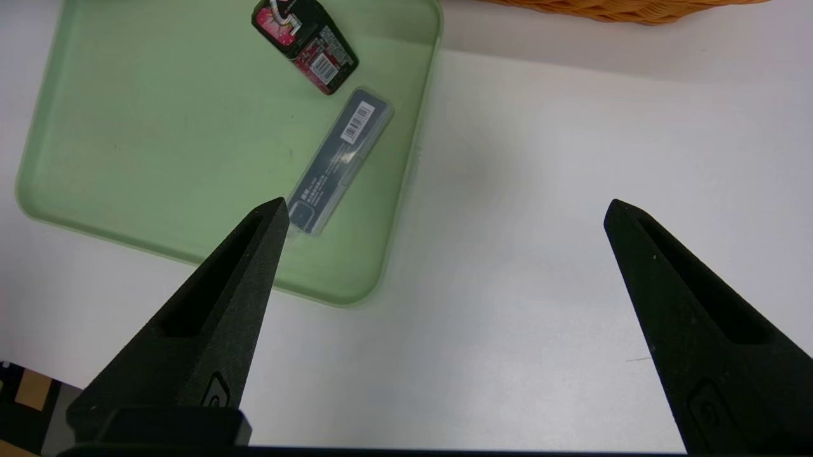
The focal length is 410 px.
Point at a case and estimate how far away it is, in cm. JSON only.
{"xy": [340, 162], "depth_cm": 33.2}
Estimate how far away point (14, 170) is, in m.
0.413
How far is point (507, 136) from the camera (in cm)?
32.6
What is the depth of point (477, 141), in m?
0.330
